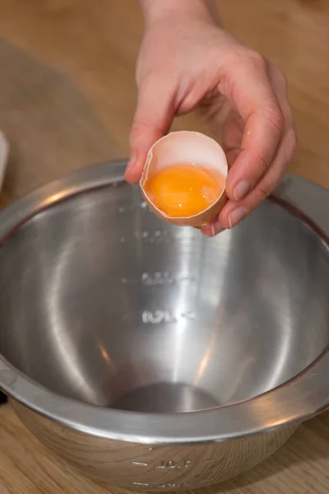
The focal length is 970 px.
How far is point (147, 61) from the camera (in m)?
0.521
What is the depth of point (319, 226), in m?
0.488
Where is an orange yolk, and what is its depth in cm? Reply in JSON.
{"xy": [184, 189], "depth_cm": 48.1}
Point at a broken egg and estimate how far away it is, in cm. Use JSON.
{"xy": [185, 179], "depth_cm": 48.5}
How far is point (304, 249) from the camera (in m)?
0.501
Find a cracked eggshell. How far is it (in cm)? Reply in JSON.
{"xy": [184, 155], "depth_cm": 48.9}
